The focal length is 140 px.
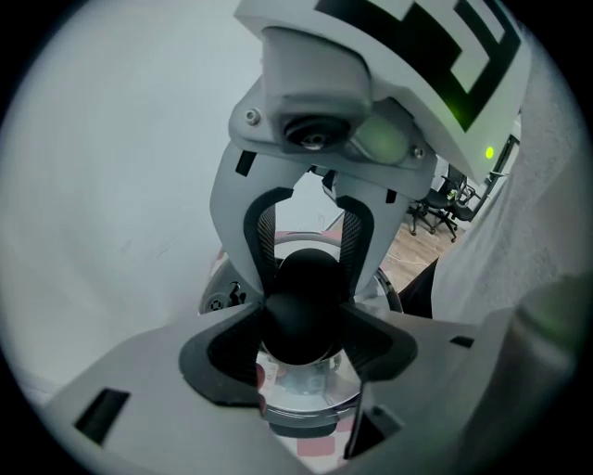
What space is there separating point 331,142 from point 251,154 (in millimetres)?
46

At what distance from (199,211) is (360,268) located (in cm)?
47.7

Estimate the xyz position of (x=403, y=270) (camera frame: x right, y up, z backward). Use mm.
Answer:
(1080, -359, -1203)

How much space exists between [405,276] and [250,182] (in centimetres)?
160.9

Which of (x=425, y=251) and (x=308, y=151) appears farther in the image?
(x=425, y=251)

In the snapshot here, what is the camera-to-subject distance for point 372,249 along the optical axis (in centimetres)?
9.9

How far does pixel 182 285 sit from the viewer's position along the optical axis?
0.382 m

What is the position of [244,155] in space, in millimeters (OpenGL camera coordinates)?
(-30, 46, -71)

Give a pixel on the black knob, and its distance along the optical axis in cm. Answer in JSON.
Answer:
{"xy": [301, 292], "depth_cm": 9.0}

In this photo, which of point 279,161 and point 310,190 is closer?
point 279,161

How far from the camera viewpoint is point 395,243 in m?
1.438

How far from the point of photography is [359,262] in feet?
0.341

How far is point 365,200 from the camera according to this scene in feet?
0.269

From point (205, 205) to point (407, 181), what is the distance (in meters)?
0.498

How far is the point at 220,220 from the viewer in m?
0.089

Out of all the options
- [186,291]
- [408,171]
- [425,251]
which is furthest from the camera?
[425,251]

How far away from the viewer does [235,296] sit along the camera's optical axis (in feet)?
0.359

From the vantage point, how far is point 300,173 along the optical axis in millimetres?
75

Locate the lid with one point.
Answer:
[308, 402]
